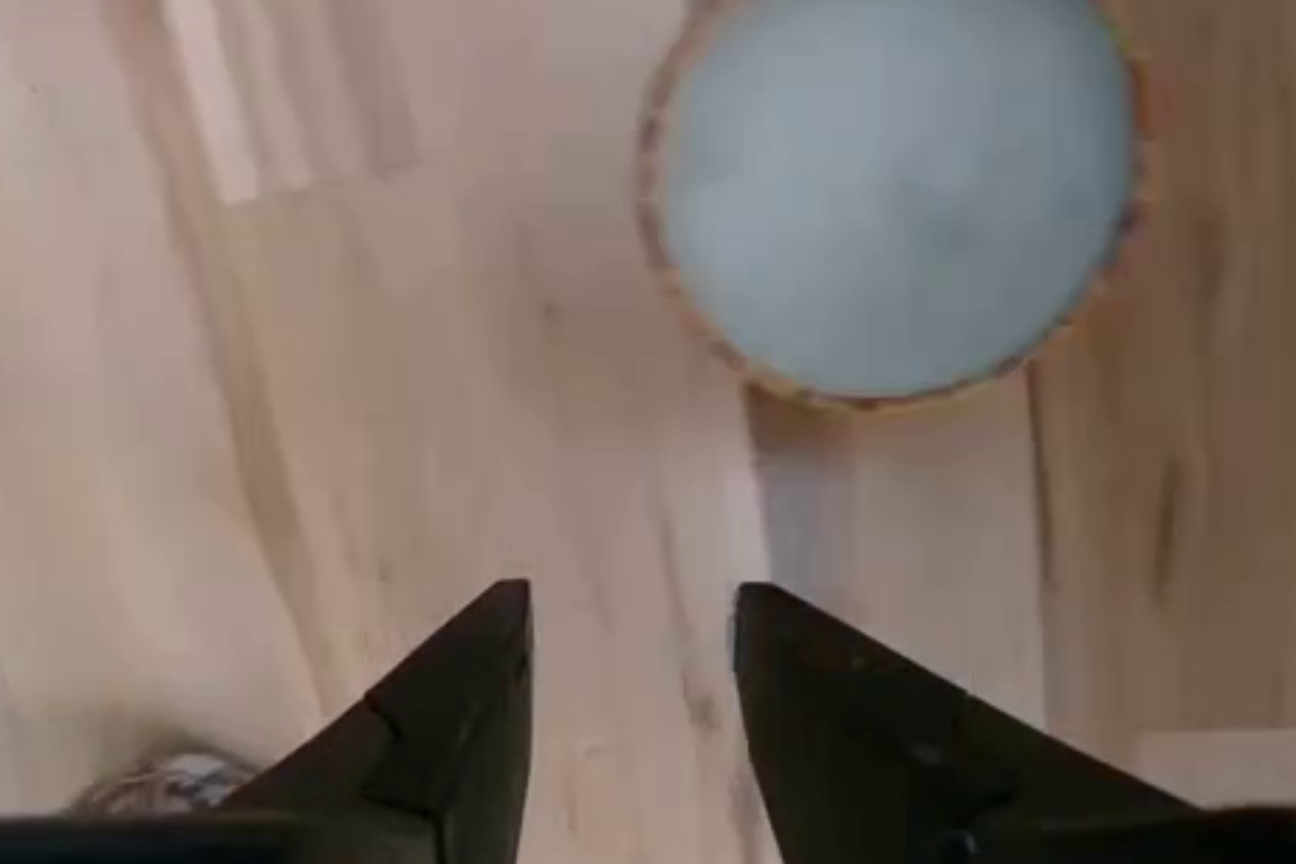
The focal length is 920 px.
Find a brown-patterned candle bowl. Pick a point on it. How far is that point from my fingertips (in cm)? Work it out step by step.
Where the fingertips would meet: at (653, 617), depth ≈ 10.9 cm
Brown-patterned candle bowl: at (893, 134), depth ≈ 10.9 cm
Ahead = object depth - fingertip depth = 10.9 - 10.9 = 0.0 cm
Right of the fingertips ≈ 2.9 cm
Down from the fingertips ≈ -5.8 cm
Straight-line distance = √(ahead² + right² + down²) = √(0.0² + 2.9² + (-5.8)²) = 6.5 cm
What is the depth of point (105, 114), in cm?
16.8
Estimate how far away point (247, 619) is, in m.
0.193
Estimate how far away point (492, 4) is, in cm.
14.8
